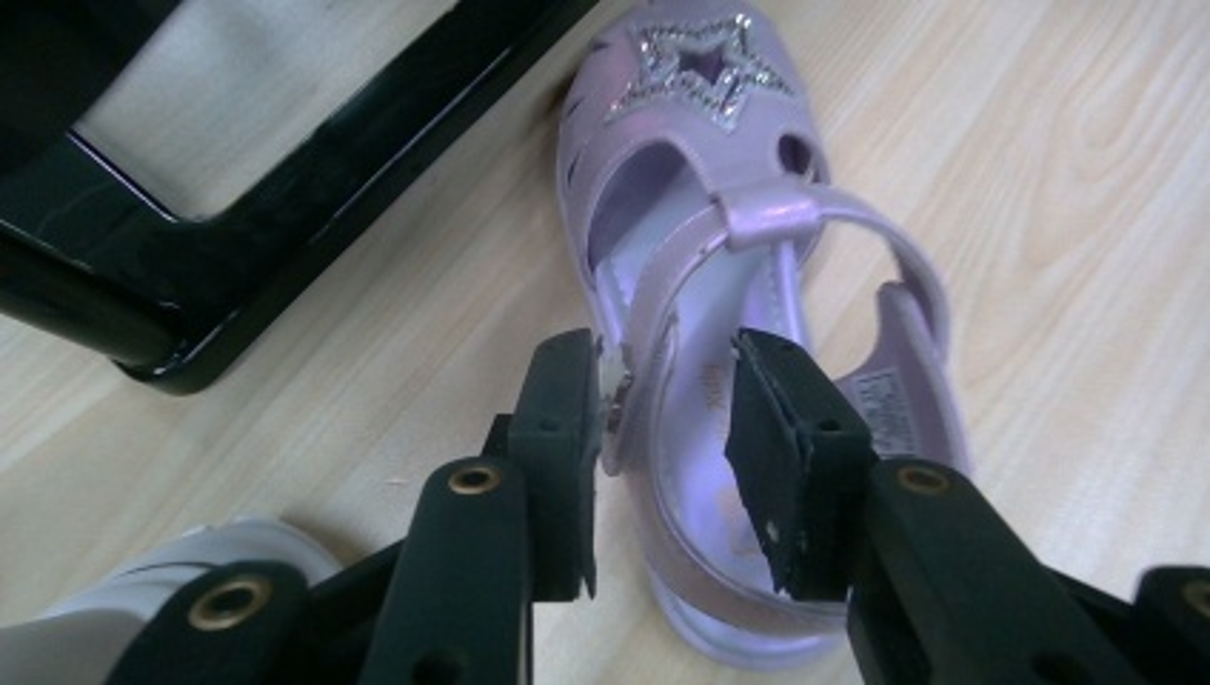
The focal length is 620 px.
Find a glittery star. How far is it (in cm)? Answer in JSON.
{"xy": [703, 67], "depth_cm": 14.5}
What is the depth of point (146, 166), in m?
0.19
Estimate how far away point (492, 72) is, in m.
0.19
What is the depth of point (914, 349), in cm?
11.9
